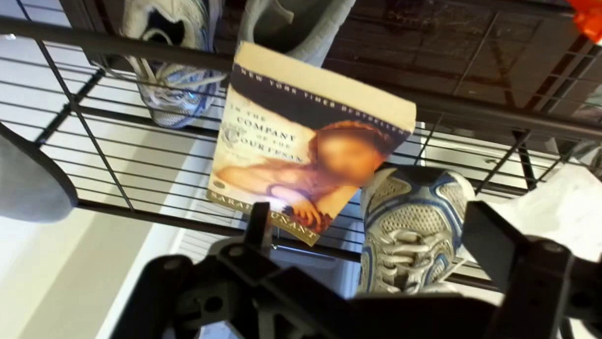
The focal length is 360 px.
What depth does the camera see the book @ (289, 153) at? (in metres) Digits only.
0.294
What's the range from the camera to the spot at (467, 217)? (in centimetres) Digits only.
15.7
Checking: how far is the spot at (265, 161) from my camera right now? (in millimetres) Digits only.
309
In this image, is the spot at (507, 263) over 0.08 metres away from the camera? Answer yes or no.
yes
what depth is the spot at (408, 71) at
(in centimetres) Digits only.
61.3
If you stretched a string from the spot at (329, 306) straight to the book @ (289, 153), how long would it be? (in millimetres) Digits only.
215
